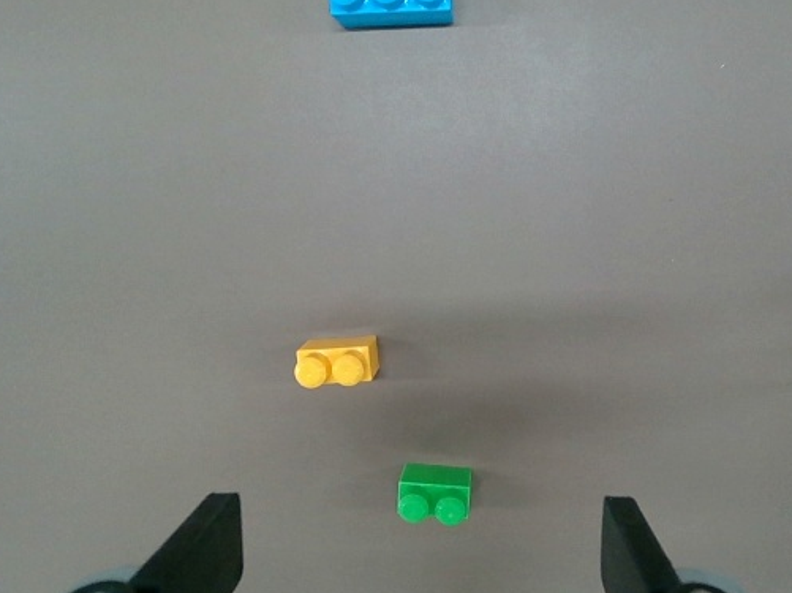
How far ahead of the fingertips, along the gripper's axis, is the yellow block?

Approx. 0.355 metres.

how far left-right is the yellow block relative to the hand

Left by 0.104 metres.

